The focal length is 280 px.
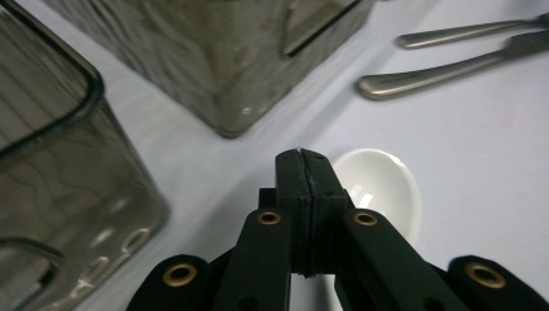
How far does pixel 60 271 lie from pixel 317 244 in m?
0.079

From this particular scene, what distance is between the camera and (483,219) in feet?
0.446

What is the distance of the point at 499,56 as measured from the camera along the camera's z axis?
19.6cm

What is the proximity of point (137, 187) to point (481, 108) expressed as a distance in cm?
19.5

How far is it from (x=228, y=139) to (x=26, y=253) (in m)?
0.093

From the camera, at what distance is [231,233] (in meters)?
0.124

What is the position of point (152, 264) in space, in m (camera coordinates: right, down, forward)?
(-0.050, 0.045, 0.115)

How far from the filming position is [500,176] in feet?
0.489

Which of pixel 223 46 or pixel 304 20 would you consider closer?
pixel 223 46

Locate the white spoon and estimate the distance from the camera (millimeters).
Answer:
[381,188], 140 millimeters

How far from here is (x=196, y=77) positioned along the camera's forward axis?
0.397 ft

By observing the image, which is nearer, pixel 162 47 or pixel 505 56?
pixel 162 47

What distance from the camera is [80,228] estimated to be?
8.1 centimetres

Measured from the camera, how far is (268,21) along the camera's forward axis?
0.105m

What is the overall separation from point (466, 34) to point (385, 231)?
0.215 meters

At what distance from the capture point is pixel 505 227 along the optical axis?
135 mm

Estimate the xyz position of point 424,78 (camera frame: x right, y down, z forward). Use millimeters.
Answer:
(94, -49, 177)

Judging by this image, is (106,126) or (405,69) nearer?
(106,126)
